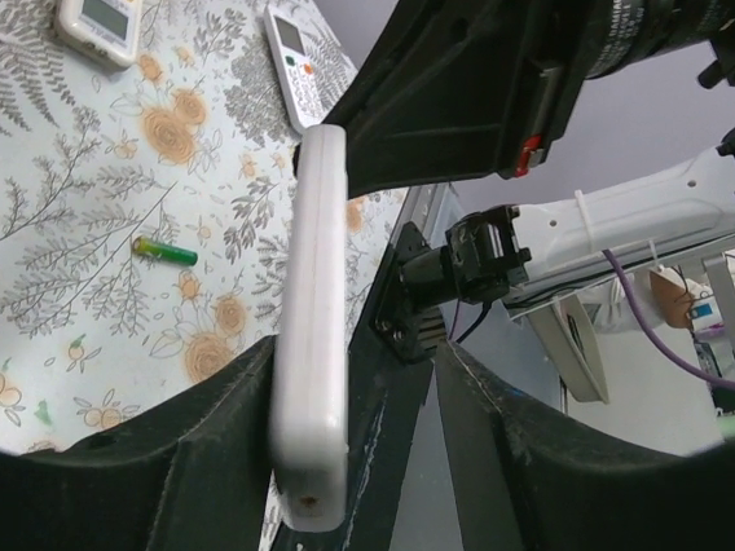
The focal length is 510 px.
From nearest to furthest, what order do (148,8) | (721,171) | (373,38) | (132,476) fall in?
1. (132,476)
2. (148,8)
3. (721,171)
4. (373,38)

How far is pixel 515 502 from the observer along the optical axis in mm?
70

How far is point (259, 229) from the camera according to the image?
16.78 inches

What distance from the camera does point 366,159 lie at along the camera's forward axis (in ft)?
0.65

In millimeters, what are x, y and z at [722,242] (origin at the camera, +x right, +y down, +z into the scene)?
(513, -48, 728)

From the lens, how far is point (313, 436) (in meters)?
0.10

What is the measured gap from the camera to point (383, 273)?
0.57 meters

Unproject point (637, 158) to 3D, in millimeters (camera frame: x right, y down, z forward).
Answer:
(381, -165, 716)

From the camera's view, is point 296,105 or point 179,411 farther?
point 296,105

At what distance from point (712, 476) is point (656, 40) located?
8.83 inches

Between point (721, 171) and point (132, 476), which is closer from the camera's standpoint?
point (132, 476)

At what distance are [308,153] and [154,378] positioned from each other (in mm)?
201

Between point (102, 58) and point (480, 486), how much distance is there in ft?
1.18

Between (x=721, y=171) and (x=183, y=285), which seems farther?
(x=721, y=171)

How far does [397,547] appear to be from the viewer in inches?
17.31

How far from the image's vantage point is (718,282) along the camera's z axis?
76.1 centimetres

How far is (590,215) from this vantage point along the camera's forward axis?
48.1cm

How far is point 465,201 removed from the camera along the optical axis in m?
0.84

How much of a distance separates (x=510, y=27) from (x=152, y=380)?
266 mm

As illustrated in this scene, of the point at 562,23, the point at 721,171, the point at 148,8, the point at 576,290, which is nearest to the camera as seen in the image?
the point at 562,23

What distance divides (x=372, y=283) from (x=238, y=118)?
0.21 metres

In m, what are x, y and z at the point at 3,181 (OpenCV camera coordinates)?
(-0.196, -0.050, 0.270)

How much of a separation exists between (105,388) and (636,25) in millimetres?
307
